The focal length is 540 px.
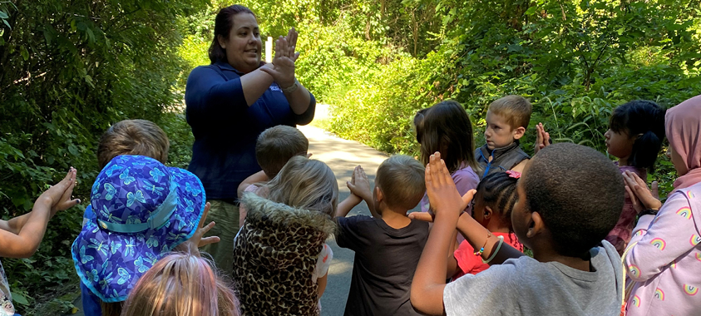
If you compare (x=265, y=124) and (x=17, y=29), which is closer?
(x=265, y=124)

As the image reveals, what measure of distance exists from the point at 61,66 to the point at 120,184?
3362mm

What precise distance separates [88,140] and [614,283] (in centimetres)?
467

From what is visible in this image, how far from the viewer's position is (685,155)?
236 centimetres

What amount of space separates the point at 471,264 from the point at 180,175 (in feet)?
4.43

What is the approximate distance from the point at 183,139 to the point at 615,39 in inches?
272

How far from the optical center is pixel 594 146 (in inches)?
198

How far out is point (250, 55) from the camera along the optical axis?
2.80 m

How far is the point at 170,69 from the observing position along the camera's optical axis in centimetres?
916

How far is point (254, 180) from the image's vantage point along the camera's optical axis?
2.67m

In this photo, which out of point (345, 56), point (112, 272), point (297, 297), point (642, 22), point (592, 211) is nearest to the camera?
point (592, 211)

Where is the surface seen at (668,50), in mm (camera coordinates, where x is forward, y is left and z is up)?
(5723, -3392, 1150)

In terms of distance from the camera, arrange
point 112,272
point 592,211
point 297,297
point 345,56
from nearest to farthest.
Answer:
point 592,211
point 112,272
point 297,297
point 345,56

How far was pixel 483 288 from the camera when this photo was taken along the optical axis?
1.55 metres

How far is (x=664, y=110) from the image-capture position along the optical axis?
3.25 m

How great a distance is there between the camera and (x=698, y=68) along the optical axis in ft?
17.8

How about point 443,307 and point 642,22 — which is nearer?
point 443,307

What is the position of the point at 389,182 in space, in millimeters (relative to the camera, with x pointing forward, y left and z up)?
(2490, -182, -114)

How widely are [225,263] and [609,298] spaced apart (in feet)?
5.92

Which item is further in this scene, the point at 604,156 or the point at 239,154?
the point at 239,154

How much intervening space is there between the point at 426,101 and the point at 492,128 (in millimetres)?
7147

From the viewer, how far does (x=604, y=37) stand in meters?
5.68

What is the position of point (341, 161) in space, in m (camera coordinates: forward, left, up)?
(10.05, 0.17, -0.07)
